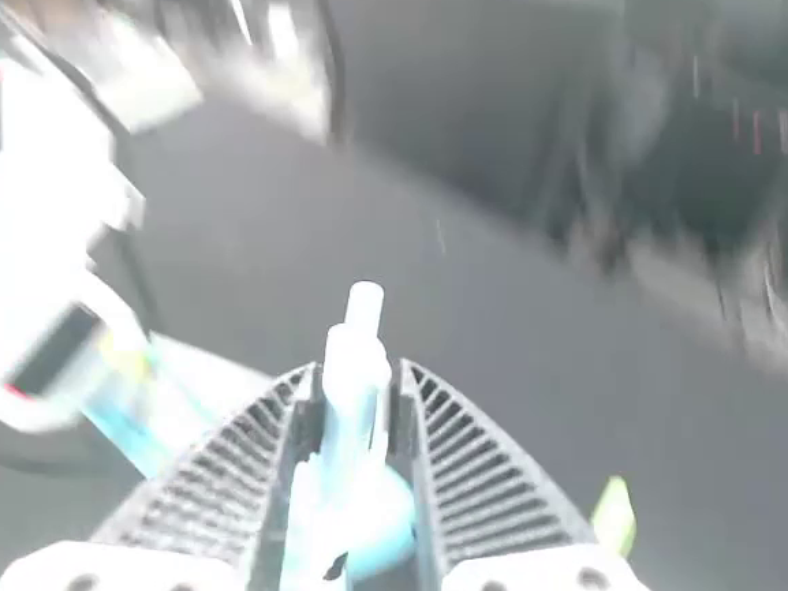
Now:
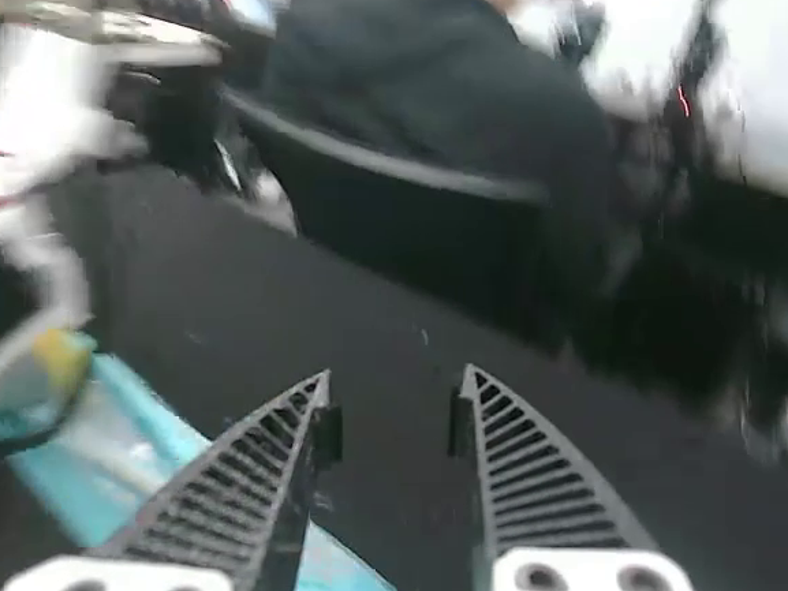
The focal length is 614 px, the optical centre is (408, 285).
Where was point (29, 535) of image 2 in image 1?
[117, 471]
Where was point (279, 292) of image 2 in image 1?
[301, 234]
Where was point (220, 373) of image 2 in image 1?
[256, 318]
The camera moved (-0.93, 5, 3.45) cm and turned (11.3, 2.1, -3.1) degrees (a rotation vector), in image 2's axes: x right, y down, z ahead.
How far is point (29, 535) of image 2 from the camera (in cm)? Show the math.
Same point in image 1: (117, 471)
Lens distortion: small
Corrected for the turn = (117, 471) rotated by (-11.3, -2.1, 3.1) degrees = (49, 600)
Disparity in y = 600 - 535 = 65 px
Pixels from centre = 600 - 285 = 315 px
Depth = (focal length * move down - pixels from centre * move ahead) / disparity = (614 * 5 - 315 * 3.45) / 65 = (3070 - 1086.75) / 65 = 1983.25 / 65 = 30.5 cm
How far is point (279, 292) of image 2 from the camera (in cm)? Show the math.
Same point in image 1: (301, 234)
Lens distortion: small
Corrected for the turn = (301, 234) rotated by (-11.3, -2.1, 3.1) degrees = (277, 349)
Disparity in y = 349 - 292 = 57 px
Pixels from centre = 349 - 285 = 64 px
Depth = (focal length * move down - pixels from centre * move ahead) / disparity = (614 * 5 - 64 * 3.45) / 57 = (3070 - 220.8) / 57 = 2849.2 / 57 = 50.0 cm
